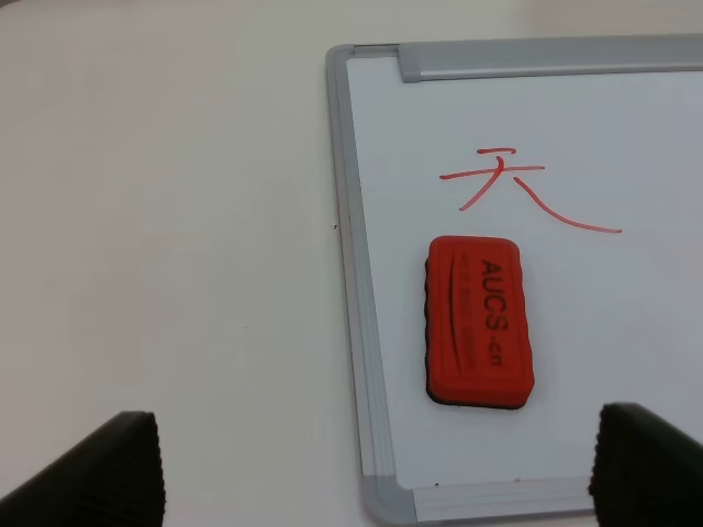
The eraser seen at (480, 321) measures 6cm across.
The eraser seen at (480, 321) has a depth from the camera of 40cm.
